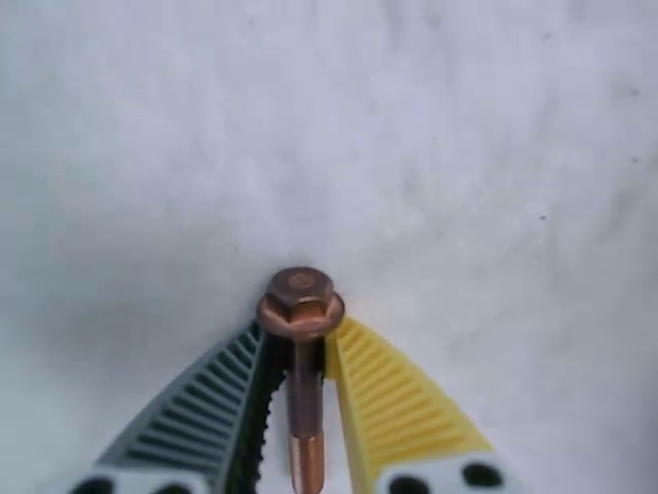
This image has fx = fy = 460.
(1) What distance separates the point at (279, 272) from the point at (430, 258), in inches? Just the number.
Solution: 1.6
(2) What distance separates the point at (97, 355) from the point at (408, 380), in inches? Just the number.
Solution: 3.8
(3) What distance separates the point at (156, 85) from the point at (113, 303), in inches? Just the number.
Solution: 2.5
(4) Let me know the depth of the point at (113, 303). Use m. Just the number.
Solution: 0.136
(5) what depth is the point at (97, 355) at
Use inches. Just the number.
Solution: 5.6
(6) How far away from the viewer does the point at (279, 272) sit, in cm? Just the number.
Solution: 12.2
